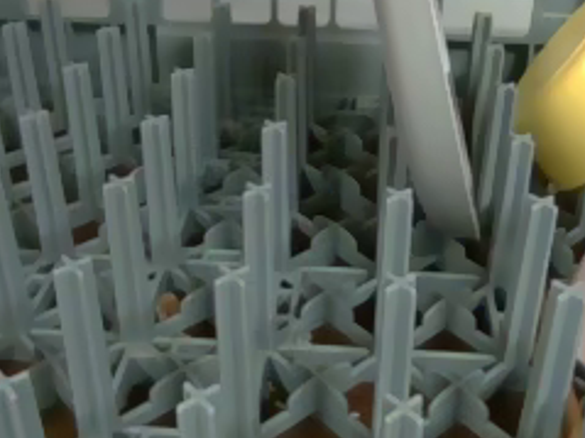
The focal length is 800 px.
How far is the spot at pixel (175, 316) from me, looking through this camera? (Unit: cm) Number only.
35.9
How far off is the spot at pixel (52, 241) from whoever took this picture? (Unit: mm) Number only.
395
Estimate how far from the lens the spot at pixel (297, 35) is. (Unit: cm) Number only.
51.7
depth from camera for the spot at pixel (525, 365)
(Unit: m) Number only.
0.327
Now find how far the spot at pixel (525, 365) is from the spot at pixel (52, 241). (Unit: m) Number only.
0.229
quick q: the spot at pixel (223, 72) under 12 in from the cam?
no
